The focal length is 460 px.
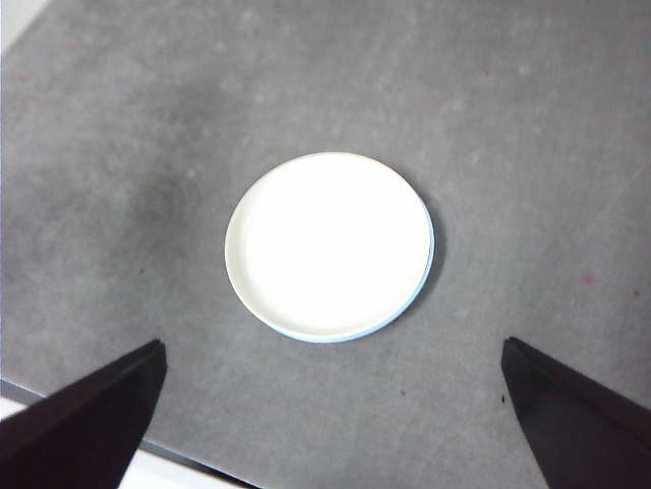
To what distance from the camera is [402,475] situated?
372mm

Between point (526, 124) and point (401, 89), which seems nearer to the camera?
point (526, 124)

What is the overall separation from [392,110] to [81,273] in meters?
0.408

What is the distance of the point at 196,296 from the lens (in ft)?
1.594

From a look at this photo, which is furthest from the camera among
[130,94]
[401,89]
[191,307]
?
[130,94]

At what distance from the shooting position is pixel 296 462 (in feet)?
1.288

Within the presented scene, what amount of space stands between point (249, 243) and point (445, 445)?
0.268m

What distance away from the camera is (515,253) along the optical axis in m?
0.438

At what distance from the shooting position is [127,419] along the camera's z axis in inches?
4.09

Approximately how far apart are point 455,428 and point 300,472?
134 millimetres

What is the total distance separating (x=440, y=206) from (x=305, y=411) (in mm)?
243

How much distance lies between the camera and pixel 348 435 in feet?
1.293

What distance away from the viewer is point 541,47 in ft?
1.786

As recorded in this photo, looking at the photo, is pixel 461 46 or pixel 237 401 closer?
pixel 237 401

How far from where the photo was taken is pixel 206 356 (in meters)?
0.453

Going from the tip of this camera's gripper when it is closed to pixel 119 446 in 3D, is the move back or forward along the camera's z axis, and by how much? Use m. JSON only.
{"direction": "back", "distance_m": 0.022}

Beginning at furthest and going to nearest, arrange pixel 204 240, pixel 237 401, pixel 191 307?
pixel 204 240 > pixel 191 307 > pixel 237 401

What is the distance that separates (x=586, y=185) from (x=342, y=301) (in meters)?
0.265

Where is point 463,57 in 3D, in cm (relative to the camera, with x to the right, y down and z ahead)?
(15.8, -22.7, 56.3)

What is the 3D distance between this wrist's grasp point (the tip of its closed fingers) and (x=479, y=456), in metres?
0.304

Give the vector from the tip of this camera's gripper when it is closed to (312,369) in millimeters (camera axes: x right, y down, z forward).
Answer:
(-21, 88, 304)

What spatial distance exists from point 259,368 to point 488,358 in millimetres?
209

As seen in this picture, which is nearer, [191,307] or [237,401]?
[237,401]

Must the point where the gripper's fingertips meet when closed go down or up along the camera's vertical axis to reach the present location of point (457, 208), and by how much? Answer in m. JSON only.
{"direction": "up", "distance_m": 0.065}

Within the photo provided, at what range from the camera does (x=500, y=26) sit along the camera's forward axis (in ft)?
1.884

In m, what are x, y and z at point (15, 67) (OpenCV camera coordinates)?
(-0.520, -0.287, 0.748)

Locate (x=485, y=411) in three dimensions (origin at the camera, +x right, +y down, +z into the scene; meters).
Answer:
(0.126, 0.139, 0.381)
